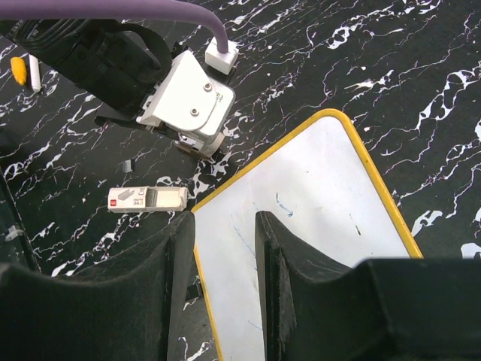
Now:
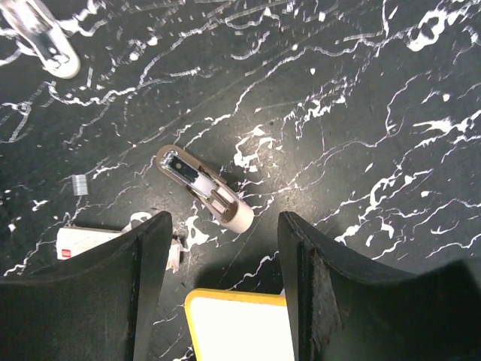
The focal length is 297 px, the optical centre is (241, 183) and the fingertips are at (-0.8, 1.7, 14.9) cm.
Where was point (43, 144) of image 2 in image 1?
[108, 146]
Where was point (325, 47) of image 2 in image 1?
[274, 60]
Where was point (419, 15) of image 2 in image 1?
[331, 31]
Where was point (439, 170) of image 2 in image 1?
[373, 111]
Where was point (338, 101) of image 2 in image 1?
[288, 86]
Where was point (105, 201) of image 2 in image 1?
[141, 173]
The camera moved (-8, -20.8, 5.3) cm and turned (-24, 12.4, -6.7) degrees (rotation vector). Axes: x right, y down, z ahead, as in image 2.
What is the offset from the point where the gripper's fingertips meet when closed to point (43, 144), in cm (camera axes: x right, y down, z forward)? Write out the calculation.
In image 1: (108, 146)
Lens distortion: small
Without the rotation = (108, 146) rotated by (24, -12.4, 6.7) degrees = (0, -42)
Parallax in y = -42 - 144 = -186 px
Pixels from centre = -42 - 183 = -225 px
Depth = (focal length × move down - pixels from centre × move ahead) / parallax = (297 × (-20.8) - (-225) × 5.3) / (-186) = (-6177.6 - (-1192.5)) / (-186) = -4985.1 / (-186) = 26.8 cm
Right of the camera ≈ -18.1 cm
Down from the camera ≈ -3.6 cm
From the fingertips = (right, down, depth) - fingertips = (-18.1, -3.6, 26.8) - (-0.8, 1.7, 14.9) = (-17.3, -5.3, 11.9) cm
If I closed now, would that point be between the fingertips? no
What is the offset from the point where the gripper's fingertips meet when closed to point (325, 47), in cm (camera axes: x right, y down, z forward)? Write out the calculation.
In image 1: (274, 60)
Lens distortion: small
Without the rotation = (274, 60) rotated by (24, -12.4, 6.7) degrees = (237, -125)
Parallax in y = -125 - 47 = -172 px
Pixels from centre = -125 - 183 = -308 px
Depth = (focal length × move down - pixels from centre × move ahead) / parallax = (297 × (-20.8) - (-308) × 5.3) / (-172) = (-6177.6 - (-1632.4)) / (-172) = -4545.2 / (-172) = 26.4 cm
Right of the camera ≈ 7.6 cm
Down from the camera ≈ -12.3 cm
From the fingertips = (right, down, depth) - fingertips = (7.6, -12.3, 26.4) - (-0.8, 1.7, 14.9) = (8.4, -14.0, 11.5) cm
If I closed now, would that point be between the fingertips? no
